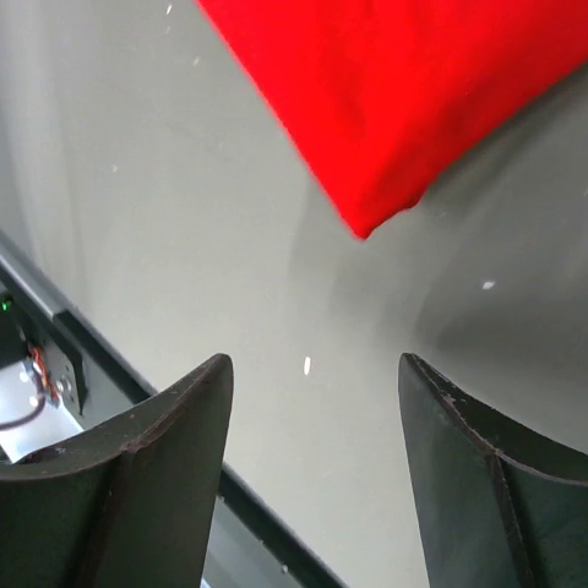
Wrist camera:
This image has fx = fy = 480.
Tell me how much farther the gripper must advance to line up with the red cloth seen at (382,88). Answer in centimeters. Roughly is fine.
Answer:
2cm.
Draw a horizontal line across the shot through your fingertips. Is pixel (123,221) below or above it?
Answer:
Above.
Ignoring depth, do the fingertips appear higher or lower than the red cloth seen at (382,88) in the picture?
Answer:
Lower.
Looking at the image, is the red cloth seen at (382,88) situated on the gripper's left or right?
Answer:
Right.
